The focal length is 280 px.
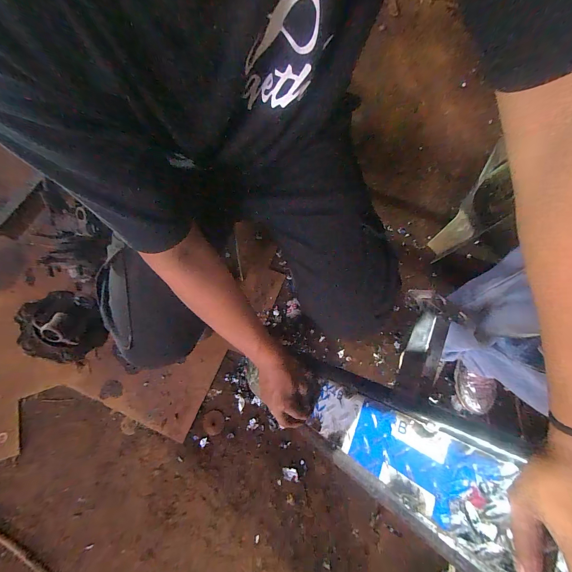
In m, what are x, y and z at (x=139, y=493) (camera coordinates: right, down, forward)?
(-0.415, 0.589, 0.792)

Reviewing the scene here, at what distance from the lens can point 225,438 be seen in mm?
836

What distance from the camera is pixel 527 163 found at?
7.81 inches

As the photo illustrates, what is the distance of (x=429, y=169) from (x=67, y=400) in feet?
5.055

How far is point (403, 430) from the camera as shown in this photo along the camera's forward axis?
392 millimetres

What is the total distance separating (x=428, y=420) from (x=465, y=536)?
0.116 m

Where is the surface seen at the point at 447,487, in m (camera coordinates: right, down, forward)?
(0.188, 0.235, 0.325)

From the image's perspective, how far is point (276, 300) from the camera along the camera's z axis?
960mm

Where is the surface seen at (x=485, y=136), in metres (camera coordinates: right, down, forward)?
(0.842, -0.631, 1.178)

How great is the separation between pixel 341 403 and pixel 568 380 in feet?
1.106

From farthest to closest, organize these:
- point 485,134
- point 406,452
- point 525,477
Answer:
point 485,134, point 406,452, point 525,477

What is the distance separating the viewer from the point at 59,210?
834mm

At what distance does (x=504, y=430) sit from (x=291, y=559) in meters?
0.703

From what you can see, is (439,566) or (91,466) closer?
(439,566)

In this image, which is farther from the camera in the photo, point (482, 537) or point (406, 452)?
point (406, 452)

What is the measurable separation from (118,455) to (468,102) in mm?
1830

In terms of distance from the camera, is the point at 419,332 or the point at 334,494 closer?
the point at 419,332

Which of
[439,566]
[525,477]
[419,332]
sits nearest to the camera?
[525,477]

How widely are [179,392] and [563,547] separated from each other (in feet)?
2.868

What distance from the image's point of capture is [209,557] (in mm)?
751

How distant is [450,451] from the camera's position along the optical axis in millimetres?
338

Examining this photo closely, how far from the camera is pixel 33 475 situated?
799 mm

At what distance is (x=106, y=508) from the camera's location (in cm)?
81.1
